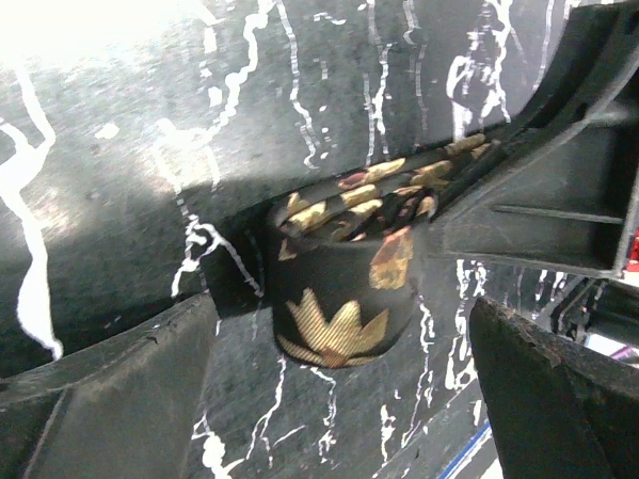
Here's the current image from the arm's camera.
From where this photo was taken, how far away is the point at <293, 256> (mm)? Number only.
135
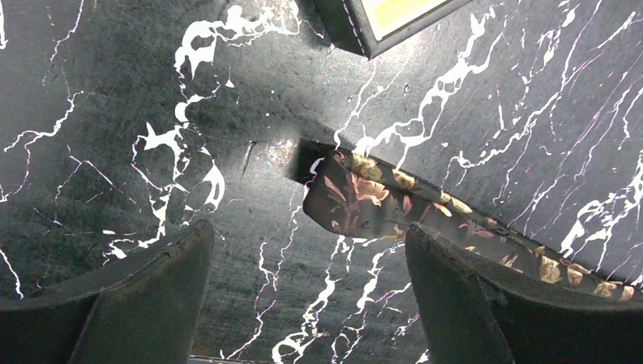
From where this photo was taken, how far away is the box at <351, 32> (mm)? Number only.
144
